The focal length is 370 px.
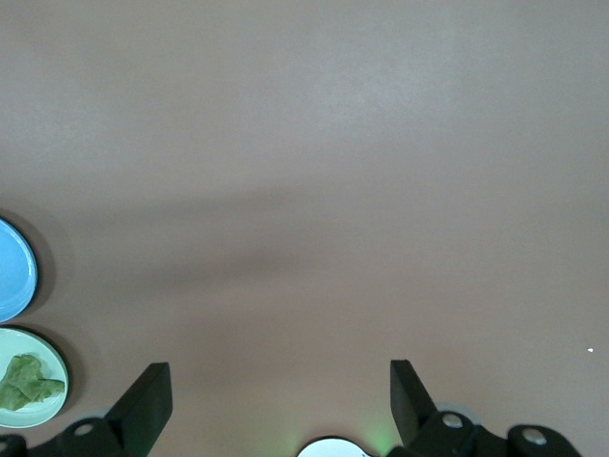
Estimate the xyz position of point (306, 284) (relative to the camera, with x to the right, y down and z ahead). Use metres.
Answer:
(0.004, 0.093, 0.618)

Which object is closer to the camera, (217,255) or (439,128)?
(439,128)

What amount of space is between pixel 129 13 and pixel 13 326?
0.551 meters

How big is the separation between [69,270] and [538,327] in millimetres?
798

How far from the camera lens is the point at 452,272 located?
0.609 metres

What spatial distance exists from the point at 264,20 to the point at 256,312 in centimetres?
45.0

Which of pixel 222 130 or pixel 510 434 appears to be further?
pixel 222 130

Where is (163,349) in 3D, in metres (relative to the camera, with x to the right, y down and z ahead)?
(-0.247, 0.212, 0.650)

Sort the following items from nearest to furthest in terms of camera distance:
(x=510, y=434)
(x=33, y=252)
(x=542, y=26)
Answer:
(x=510, y=434), (x=542, y=26), (x=33, y=252)

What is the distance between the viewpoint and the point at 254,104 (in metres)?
0.552

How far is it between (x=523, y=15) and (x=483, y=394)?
2.022 feet

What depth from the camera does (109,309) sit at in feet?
2.080

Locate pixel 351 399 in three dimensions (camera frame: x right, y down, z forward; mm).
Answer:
(84, 309, 670)

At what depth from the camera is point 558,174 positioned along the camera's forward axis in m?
0.569

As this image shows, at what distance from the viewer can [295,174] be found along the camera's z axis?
1.889 ft

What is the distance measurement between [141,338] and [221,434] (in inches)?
9.28

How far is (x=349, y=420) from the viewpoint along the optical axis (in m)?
0.680

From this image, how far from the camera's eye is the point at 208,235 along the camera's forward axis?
0.601 m

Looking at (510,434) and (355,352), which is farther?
(355,352)

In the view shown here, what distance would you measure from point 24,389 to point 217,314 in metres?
0.367

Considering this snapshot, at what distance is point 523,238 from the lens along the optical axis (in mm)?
594

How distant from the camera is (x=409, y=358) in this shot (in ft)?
2.125

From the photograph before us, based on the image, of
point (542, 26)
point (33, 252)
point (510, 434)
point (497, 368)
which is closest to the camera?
point (510, 434)
